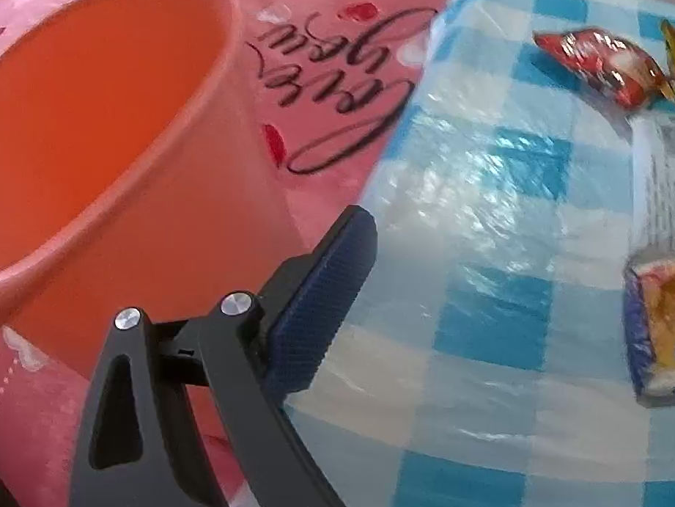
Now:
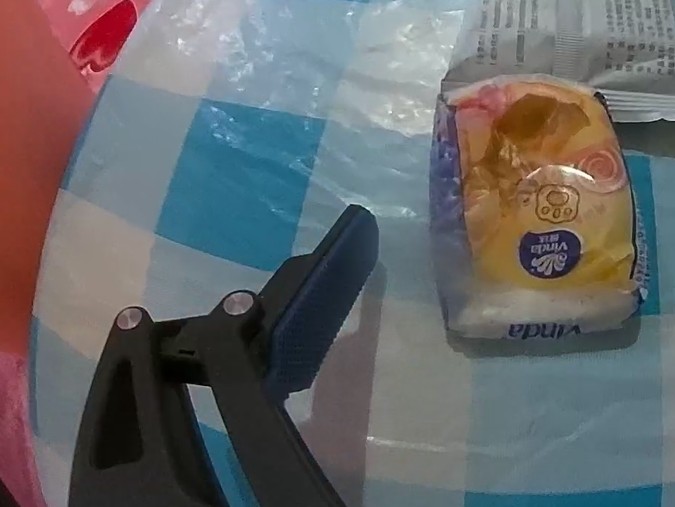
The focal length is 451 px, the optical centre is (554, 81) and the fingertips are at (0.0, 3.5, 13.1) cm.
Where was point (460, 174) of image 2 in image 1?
[645, 313]
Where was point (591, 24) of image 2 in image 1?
out of view
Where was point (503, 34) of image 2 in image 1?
[662, 234]
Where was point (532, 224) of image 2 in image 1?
out of view
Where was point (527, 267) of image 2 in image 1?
out of view
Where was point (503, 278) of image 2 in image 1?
[669, 365]
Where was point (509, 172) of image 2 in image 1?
[669, 311]
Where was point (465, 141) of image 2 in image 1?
[647, 296]
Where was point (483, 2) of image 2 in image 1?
[647, 212]
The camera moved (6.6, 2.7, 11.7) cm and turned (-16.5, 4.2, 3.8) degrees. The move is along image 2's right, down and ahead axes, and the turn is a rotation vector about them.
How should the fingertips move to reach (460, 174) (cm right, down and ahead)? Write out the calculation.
Match in image 1: (645, 313)
Lens distortion: too large to triangulate
Estimated depth: about 12.8 cm
Right of the camera = (x - centre x) * depth / focal length = (460 - 554) * 12.8 / 451 = -2.7 cm
Down from the camera = (y - centre y) * depth / focal length = (174 - 81) * 12.8 / 451 = 2.6 cm
Offset = (right, down, depth) - fingertips = (-2.7, 2.6, 12.8) - (0.0, 3.5, 13.1) = (-2.7, -0.9, -0.3) cm
If I closed now, would that point be between the fingertips? maybe
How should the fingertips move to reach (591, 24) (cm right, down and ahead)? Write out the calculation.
Match in image 1: out of view, so can't triangulate
Estimated depth: about 16.0 cm
Right of the camera = (x - centre x) * depth / focal length = (591 - 554) * 16.0 / 451 = 1.3 cm
Down from the camera = (y - centre y) * depth / focal length = (24 - 81) * 16.0 / 451 = -2.0 cm
Offset = (right, down, depth) - fingertips = (1.3, -2.0, 16.0) - (0.0, 3.5, 13.1) = (1.3, -5.5, 2.9) cm
If I closed now, would that point be between the fingertips? no
